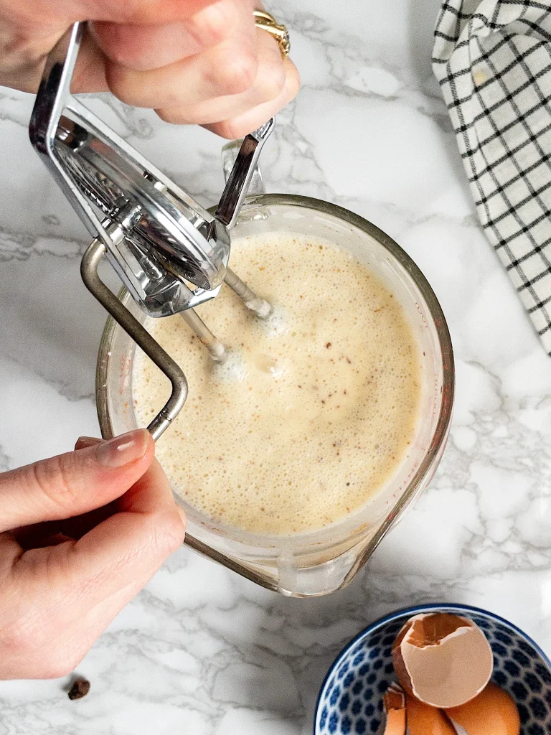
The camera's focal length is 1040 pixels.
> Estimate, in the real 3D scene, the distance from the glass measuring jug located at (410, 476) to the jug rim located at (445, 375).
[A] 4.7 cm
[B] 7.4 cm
A
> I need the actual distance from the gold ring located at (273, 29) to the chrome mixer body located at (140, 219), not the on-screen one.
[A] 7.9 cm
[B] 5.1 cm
A
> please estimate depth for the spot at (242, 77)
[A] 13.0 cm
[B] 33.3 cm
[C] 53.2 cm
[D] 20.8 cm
B
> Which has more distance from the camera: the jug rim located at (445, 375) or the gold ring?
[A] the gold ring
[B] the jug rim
B
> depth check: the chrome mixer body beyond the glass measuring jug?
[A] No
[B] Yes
A
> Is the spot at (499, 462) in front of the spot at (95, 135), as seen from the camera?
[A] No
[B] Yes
A
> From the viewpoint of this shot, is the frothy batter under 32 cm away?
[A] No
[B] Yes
A
